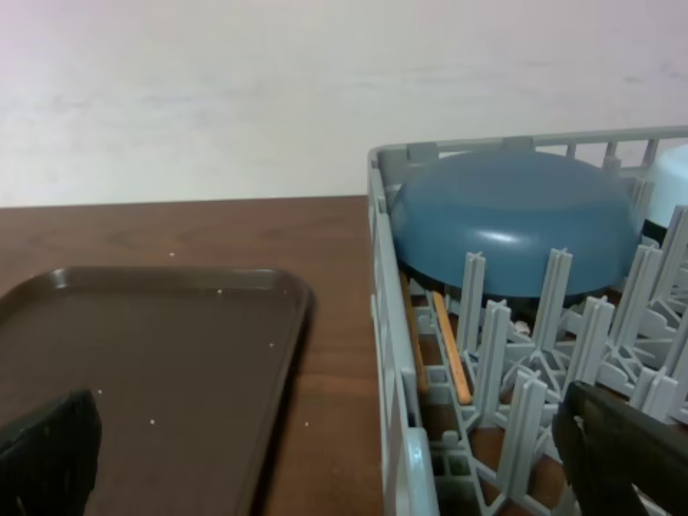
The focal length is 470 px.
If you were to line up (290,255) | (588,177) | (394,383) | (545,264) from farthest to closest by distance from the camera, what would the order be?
(290,255) > (588,177) > (545,264) > (394,383)

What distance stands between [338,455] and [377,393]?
0.182 feet

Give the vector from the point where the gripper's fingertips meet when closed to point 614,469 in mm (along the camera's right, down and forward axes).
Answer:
(50, 0, -16)

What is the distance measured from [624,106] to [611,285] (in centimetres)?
32.2

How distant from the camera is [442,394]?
0.301 metres

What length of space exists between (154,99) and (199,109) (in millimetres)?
60

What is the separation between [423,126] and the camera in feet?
1.880

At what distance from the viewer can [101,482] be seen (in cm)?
27.0

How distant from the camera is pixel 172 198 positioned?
2.121 ft

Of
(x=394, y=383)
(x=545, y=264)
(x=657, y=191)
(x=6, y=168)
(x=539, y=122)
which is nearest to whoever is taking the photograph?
(x=394, y=383)

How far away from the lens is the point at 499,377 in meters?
0.271

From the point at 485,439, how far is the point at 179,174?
517mm

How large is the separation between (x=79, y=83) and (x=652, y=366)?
0.667 meters

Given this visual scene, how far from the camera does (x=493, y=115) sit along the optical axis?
0.561 m

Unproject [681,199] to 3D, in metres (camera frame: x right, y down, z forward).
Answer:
(0.272, -0.047, 0.387)

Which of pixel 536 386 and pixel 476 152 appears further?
pixel 476 152

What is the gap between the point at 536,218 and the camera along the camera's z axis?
0.321 metres

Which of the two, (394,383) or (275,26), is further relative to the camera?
(275,26)

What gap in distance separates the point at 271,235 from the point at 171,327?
179 mm

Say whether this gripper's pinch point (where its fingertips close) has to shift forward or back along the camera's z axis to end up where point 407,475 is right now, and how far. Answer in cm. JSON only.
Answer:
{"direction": "forward", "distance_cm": 6.5}

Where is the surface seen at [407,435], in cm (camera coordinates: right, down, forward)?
(2.3, 6.5, 17.1)

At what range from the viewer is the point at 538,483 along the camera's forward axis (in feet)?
0.814

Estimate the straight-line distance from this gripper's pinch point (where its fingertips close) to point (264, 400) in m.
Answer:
0.242

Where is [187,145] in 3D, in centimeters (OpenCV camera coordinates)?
(-20.8, -14.9, 60.5)

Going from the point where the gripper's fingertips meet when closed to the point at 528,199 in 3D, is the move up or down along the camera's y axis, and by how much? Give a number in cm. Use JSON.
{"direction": "up", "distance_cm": 7.6}

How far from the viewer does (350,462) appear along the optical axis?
0.912ft

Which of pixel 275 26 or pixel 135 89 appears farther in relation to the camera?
pixel 135 89
